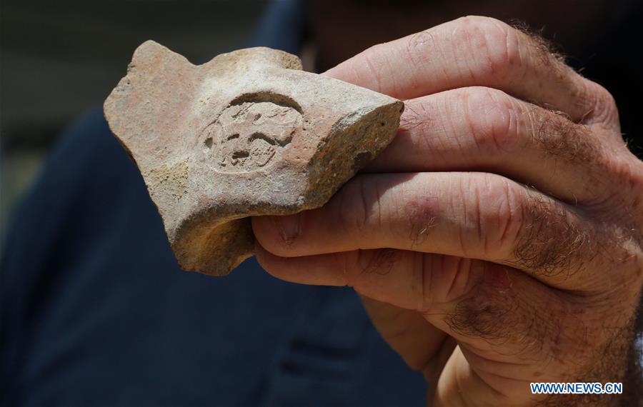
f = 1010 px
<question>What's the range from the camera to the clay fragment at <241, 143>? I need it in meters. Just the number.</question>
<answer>0.270</answer>
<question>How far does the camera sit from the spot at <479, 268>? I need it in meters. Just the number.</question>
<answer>0.273</answer>
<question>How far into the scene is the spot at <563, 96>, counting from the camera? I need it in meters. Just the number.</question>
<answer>0.284</answer>
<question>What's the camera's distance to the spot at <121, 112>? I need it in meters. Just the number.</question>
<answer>0.298</answer>
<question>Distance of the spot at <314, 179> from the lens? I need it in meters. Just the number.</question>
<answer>0.262</answer>
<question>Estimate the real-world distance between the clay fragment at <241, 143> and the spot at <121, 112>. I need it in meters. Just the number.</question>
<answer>0.048</answer>
